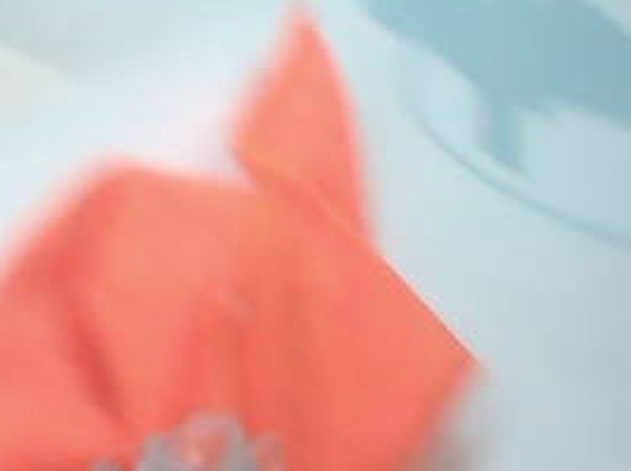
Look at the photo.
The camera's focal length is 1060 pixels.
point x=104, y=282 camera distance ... 11.3 inches.
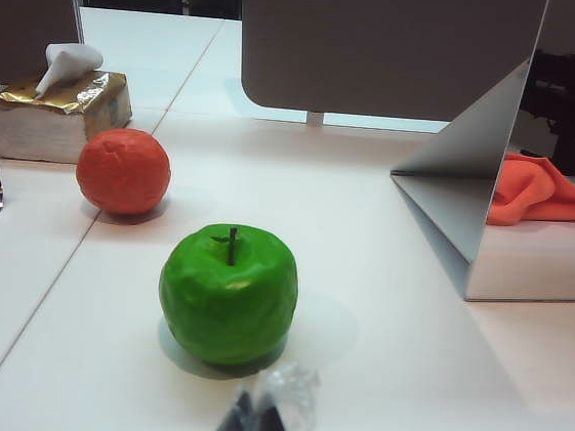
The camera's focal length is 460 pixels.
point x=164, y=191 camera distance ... 16.1 inches.
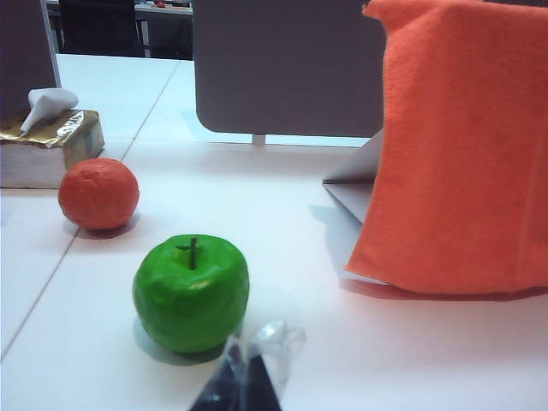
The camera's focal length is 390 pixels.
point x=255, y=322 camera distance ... 12.2 inches.
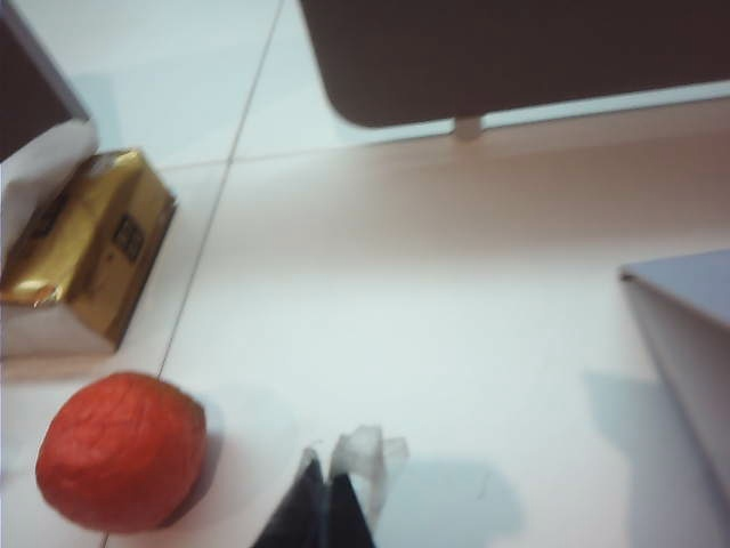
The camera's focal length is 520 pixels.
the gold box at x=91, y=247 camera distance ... 12.7 inches.
